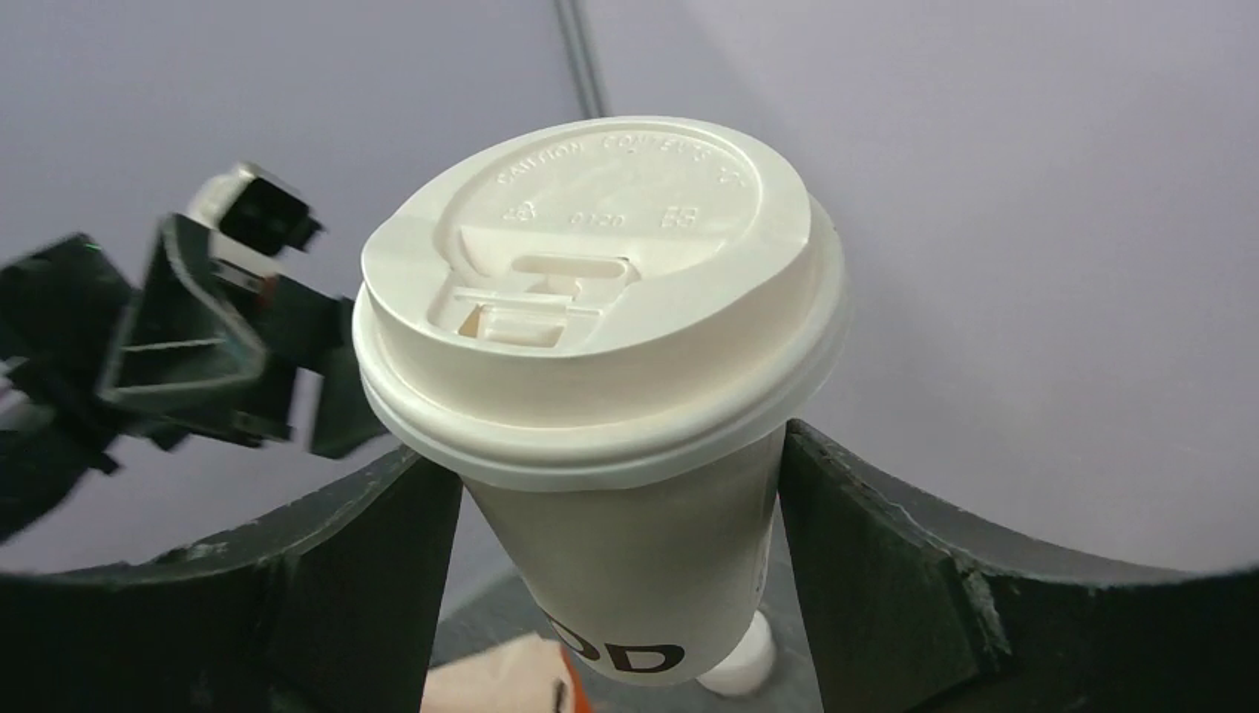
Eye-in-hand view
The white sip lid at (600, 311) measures 8.1 cm across.
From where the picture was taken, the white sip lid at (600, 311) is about 9.4 cm away.
